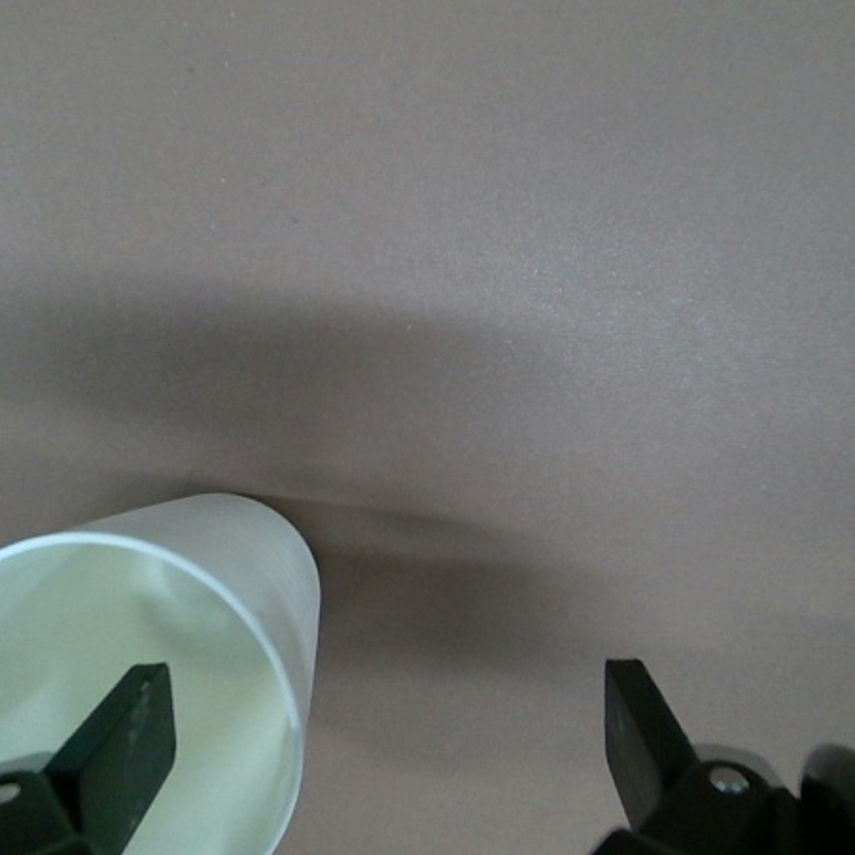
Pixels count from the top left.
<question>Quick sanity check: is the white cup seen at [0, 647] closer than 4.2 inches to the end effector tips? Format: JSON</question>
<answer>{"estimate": true}</answer>
